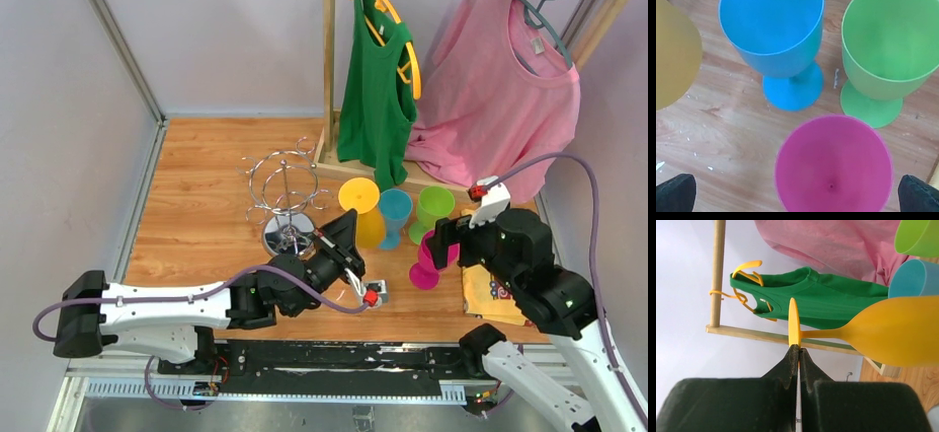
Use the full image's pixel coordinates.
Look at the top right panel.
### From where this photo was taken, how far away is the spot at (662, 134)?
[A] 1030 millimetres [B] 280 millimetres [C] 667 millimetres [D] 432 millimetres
[D] 432 millimetres

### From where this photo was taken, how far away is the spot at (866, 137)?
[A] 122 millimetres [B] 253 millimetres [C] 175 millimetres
[B] 253 millimetres

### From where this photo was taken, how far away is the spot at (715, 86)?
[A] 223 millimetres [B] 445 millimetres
[B] 445 millimetres

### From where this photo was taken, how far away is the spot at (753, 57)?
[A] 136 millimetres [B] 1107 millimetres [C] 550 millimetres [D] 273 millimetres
[D] 273 millimetres

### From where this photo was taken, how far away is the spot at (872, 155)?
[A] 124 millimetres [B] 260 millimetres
[B] 260 millimetres

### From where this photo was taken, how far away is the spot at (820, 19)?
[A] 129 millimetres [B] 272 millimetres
[B] 272 millimetres

